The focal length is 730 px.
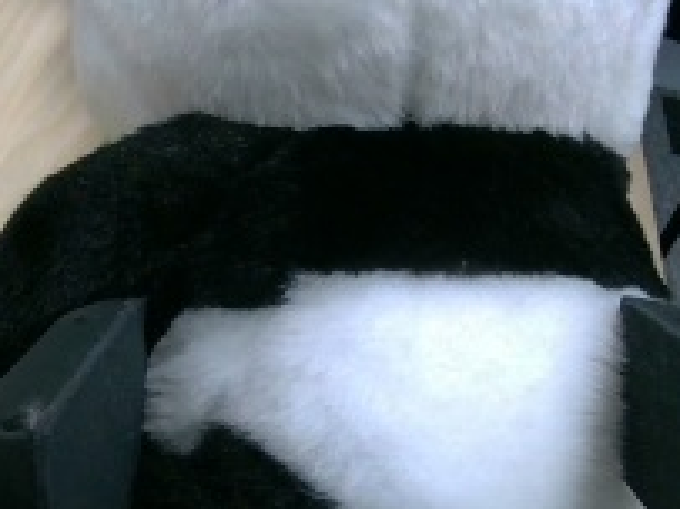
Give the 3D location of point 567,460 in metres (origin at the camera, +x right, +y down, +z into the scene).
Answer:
(0.034, 0.031, 0.109)

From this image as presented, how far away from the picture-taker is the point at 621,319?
0.12m

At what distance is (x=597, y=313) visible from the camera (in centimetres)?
12.3

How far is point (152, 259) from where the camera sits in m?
0.12

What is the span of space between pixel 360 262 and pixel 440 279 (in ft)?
0.04

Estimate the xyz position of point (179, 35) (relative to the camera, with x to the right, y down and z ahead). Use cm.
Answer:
(-3.1, -4.1, 13.9)

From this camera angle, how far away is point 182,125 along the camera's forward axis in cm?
13.8

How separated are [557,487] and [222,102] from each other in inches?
3.55

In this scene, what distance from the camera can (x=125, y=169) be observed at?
118mm

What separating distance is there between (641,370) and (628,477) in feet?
0.05

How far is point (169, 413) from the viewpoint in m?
0.10

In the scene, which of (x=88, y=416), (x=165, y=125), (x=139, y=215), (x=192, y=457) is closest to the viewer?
(x=88, y=416)

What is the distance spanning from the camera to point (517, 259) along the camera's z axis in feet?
0.42

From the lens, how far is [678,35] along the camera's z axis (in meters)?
1.41

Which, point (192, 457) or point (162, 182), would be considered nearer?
point (192, 457)

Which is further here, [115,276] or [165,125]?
[165,125]

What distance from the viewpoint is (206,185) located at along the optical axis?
12.8cm

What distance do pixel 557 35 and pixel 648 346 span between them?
0.06 metres

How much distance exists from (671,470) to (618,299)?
0.04 m

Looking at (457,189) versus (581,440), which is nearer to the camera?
(581,440)

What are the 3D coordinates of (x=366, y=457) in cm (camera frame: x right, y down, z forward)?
(0.4, 3.1, 10.9)

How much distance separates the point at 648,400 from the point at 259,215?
0.221 ft

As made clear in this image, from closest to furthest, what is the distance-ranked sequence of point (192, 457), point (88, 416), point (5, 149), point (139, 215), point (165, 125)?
point (88, 416), point (192, 457), point (139, 215), point (165, 125), point (5, 149)
